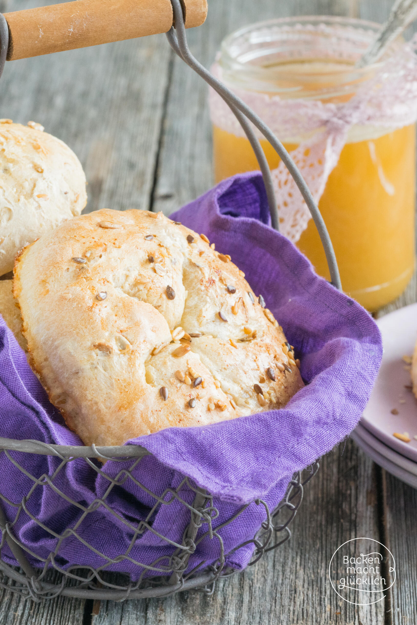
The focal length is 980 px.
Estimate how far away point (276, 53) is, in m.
0.43
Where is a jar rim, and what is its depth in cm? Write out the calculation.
Location: (294, 53)
Opposite edges: (217, 60), (397, 47)
Span in pixels = √((397 − 217)² + (60 − 47)²) = 180 px
Physical span ≈ 7.8 cm
Depth = focal length × physical span ÷ span in pixels = 980 × 7.8 ÷ 180 = 42.5 cm
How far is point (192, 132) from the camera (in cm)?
55.5
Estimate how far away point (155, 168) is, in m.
0.52
